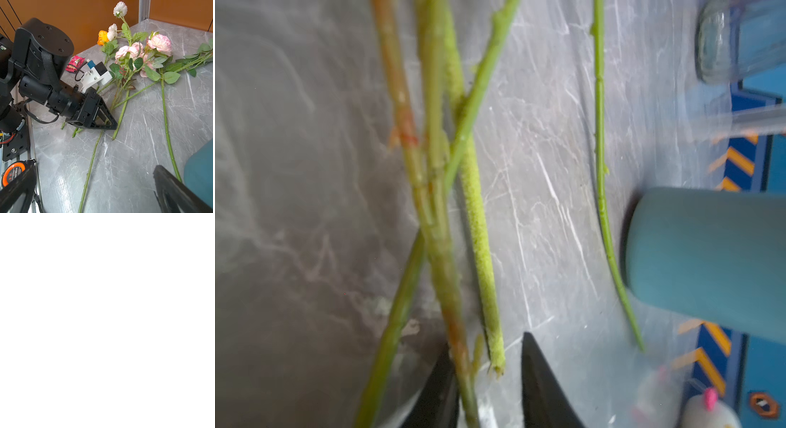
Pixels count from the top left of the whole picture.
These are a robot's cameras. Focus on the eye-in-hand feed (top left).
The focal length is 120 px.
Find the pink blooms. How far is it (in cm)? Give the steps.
Position in the image: (158, 42)
Endpoints: (151, 38), (172, 48)
Apparent size = √((172 - 151)² + (48 - 38)²) = 23 px
True size ≈ 5.7 cm
Distance from the camera = focal length · true size / apparent size = 120 · 5.7 / 23 = 29.7 cm
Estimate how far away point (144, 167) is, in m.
0.230
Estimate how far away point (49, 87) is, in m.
0.202
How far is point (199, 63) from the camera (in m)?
0.339
